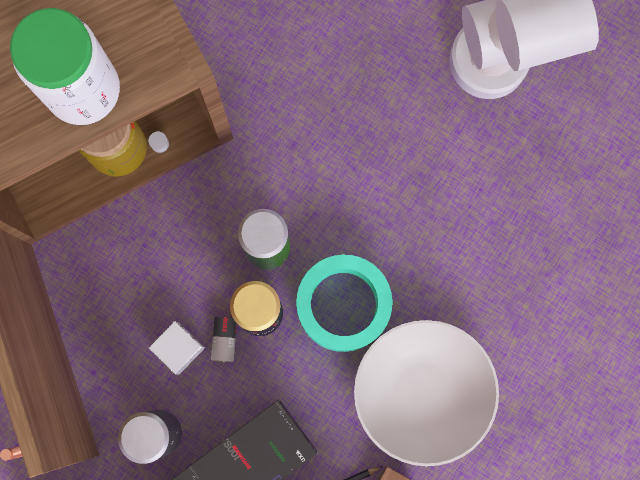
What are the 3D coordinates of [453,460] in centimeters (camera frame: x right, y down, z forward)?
(14.8, 24.4, 133.4)

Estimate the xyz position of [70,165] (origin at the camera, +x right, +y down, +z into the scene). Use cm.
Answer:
(-29.0, -8.7, 140.1)

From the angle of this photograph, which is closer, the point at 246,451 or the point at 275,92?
the point at 246,451

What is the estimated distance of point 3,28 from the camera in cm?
113.8

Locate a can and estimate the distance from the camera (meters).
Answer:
(149, 436), 1.248 meters

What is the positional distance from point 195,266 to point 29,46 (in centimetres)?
46.7

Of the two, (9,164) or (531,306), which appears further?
(531,306)

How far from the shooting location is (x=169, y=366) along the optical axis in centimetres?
134.8

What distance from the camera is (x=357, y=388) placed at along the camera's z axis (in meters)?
1.344

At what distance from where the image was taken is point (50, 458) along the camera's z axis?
1133mm

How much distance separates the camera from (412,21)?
1.442m

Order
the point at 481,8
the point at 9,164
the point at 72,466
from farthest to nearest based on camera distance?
1. the point at 72,466
2. the point at 481,8
3. the point at 9,164

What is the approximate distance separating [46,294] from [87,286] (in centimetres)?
4.7

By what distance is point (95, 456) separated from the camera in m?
1.348

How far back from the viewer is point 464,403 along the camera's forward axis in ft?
4.524

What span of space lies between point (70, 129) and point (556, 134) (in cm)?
59.5

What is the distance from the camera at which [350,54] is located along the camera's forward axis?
56.56 inches

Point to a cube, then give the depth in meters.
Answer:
[176,347], 1.351 meters

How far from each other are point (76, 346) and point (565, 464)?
57.9 centimetres
